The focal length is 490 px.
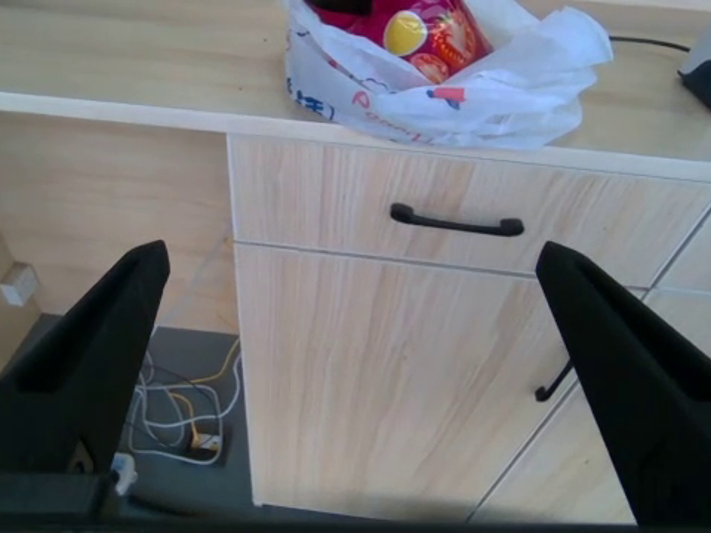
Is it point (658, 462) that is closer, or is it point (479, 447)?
point (658, 462)

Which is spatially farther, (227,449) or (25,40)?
(227,449)

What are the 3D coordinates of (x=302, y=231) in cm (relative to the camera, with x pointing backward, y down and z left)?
(-51.7, -3.7, 5.5)

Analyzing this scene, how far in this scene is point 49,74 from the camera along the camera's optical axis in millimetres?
458

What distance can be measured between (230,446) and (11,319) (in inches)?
27.74

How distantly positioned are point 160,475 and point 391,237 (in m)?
0.965

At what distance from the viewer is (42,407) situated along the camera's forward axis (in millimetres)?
76

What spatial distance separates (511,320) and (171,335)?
1.081m

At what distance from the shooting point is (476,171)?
18.05 inches

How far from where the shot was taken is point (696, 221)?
48.4cm

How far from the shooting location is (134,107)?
1.401 ft

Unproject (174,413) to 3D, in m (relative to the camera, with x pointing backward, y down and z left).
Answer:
(-1.237, 0.384, 0.470)

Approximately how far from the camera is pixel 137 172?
3.434ft

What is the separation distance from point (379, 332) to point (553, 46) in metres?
0.378

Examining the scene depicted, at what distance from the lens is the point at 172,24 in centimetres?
58.6

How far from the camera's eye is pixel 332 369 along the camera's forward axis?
687mm

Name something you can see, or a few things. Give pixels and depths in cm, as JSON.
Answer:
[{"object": "cabinet fronts", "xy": [382, 387], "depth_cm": 70.8}, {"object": "white plastic shopping bag", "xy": [442, 67], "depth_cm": 41.0}]
